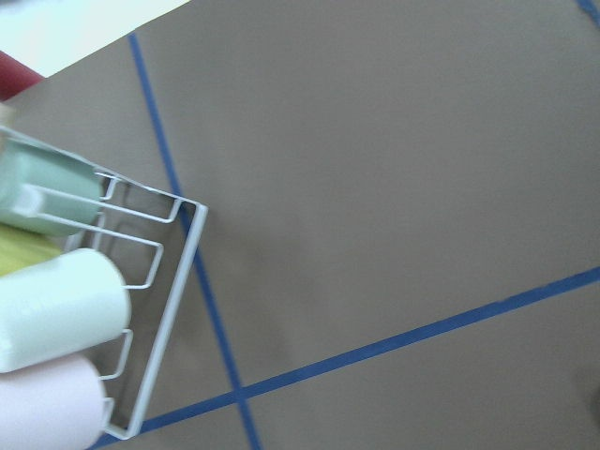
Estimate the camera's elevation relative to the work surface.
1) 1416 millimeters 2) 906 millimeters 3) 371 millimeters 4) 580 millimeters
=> 3
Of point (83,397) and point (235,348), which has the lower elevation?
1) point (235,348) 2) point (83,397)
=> 1
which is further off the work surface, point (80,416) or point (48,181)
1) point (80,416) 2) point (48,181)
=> 2
